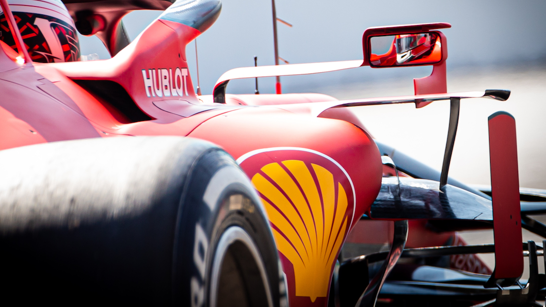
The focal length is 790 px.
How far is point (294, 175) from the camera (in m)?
1.414
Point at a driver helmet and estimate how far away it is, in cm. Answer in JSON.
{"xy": [35, 20], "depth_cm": 171.2}
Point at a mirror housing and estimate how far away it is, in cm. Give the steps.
Location: (411, 55)
Edge pixels: (365, 30), (446, 70)
Size in the image = √((446 − 365)² + (70 − 30)²) = 90 px
Actual size ≈ 19.6 cm
Depth = focal length × actual size ÷ size in the image = 790 × 19.6 ÷ 90 = 172.0 cm
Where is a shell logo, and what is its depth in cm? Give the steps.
Location: (305, 212)
Edge pixels: (289, 148), (326, 296)
Size in the image = √((326 − 289)² + (296 − 148)²) = 153 px
Actual size ≈ 27.2 cm
Depth = focal length × actual size ÷ size in the image = 790 × 27.2 ÷ 153 = 140.4 cm
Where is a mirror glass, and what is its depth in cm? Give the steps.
Location: (405, 49)
Edge pixels: (370, 52), (440, 47)
Size in the image = √((440 − 370)² + (52 − 47)²) = 70 px
Actual size ≈ 15.6 cm
Depth = focal length × actual size ÷ size in the image = 790 × 15.6 ÷ 70 = 176.1 cm
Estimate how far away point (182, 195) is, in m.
0.965
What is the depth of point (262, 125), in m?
1.494
